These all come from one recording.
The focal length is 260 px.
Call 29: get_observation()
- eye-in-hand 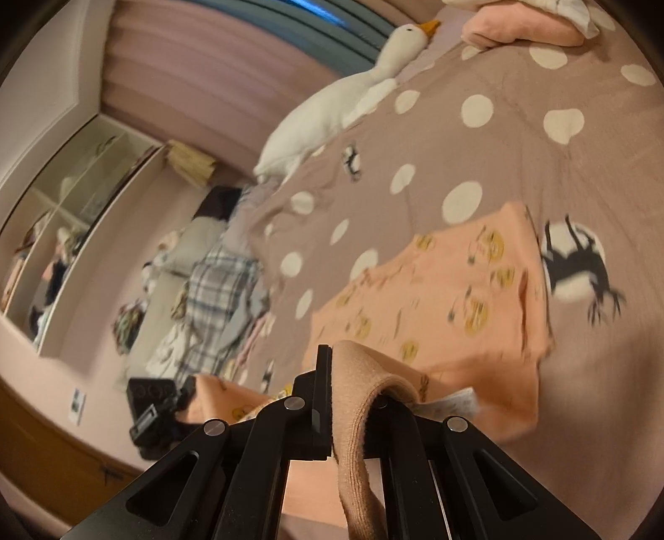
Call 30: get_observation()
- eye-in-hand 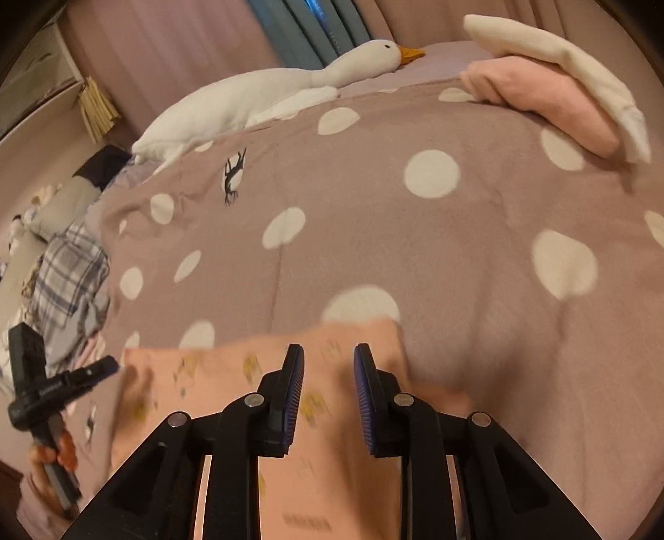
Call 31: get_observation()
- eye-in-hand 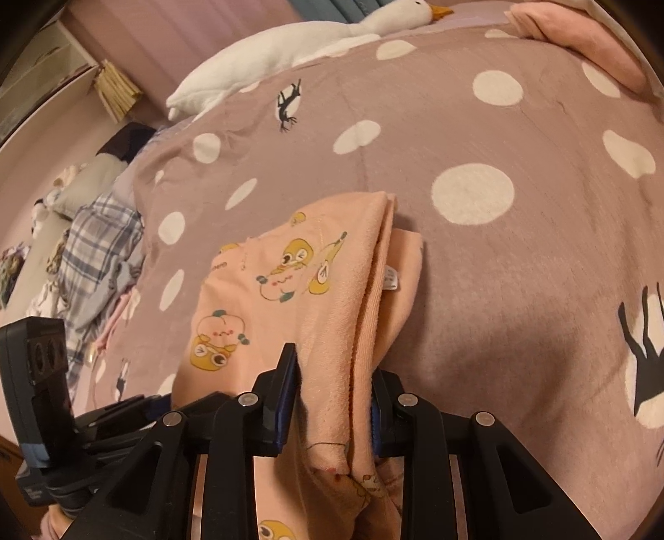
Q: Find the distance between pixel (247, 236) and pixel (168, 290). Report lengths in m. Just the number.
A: 0.178
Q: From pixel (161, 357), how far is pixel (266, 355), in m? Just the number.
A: 0.214
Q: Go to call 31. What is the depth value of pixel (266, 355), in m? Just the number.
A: 0.144
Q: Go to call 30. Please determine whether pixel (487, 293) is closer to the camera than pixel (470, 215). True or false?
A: true
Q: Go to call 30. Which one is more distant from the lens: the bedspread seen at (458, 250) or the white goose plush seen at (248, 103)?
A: white goose plush
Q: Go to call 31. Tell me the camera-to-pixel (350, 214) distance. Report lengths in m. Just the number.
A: 0.155
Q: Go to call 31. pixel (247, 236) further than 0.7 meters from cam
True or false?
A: false
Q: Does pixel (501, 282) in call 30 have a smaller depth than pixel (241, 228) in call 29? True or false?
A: true
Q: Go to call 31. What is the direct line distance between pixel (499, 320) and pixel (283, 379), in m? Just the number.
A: 0.107
